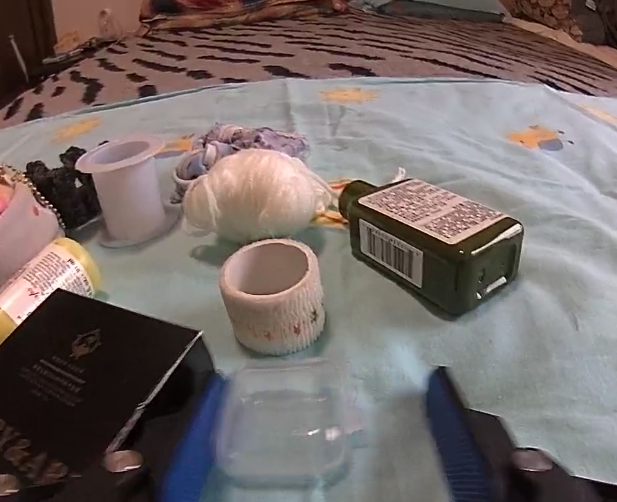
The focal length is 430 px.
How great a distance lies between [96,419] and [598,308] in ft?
0.544

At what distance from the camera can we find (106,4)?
152.2 cm

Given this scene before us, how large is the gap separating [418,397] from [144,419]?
7.5cm

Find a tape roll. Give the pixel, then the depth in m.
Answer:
[272,298], 0.124 m

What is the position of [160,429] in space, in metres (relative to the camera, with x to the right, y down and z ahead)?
(-0.034, 0.040, 0.087)

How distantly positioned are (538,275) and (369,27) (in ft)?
3.250

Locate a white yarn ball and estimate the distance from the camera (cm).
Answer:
[255, 197], 16.7 cm

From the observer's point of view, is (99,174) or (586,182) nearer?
(99,174)

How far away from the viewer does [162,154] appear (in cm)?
30.0

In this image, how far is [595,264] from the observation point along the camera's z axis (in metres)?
0.150

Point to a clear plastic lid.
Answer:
[290, 422]

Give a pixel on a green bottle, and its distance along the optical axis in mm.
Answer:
[435,242], 137 mm

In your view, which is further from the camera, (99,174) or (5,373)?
(99,174)

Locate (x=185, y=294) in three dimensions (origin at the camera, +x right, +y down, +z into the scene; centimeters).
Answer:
(-4.9, 1.7, 16.5)

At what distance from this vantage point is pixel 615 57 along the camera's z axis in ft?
3.066

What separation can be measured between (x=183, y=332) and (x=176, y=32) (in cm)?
141.5

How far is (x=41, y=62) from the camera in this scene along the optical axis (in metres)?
1.444

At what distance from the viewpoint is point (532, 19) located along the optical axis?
4.404 ft

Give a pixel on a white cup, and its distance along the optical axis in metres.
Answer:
(127, 190), 0.195 metres

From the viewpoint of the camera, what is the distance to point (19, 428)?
0.089 meters

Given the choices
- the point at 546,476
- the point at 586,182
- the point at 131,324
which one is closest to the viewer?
the point at 546,476

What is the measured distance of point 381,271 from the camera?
0.165 meters
